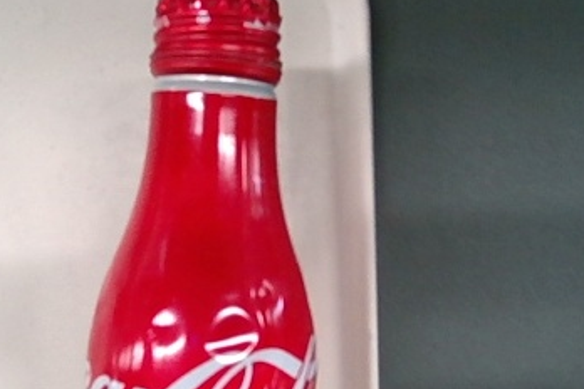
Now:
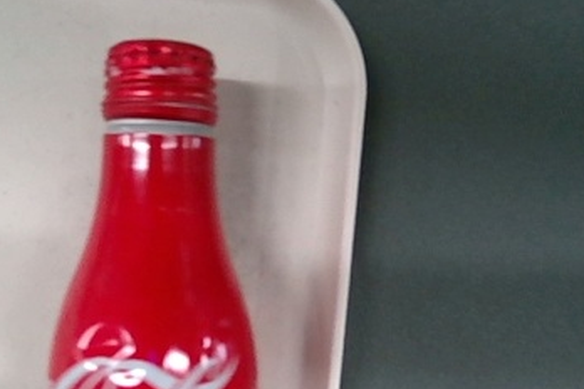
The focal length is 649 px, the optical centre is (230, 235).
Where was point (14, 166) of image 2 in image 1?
[57, 123]
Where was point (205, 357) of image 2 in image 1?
moved
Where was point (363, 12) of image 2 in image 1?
out of view
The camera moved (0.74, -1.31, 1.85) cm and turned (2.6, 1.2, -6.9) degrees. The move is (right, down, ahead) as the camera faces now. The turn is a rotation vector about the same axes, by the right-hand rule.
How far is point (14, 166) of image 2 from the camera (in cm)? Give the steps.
Same point in image 1: (57, 123)
Lens distortion: small
With the camera's turn undone = (57, 123) rotated by (-2.6, -1.2, 6.9) degrees = (57, 132)
Parallax in x = 57 - 14 = 43 px
Pixels from centre = 57 - 230 = -173 px
Depth = (focal length * move right - pixels from centre * move ahead) / parallax = (649 * 0.74 - (-173) * 1.85) / 43 = (480.26 - (-320.05)) / 43 = 800.31 / 43 = 18.6 cm
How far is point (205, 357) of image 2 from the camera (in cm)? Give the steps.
Same point in image 1: it moved, so can't triangulate
Depth by eye ~ 13.7 cm
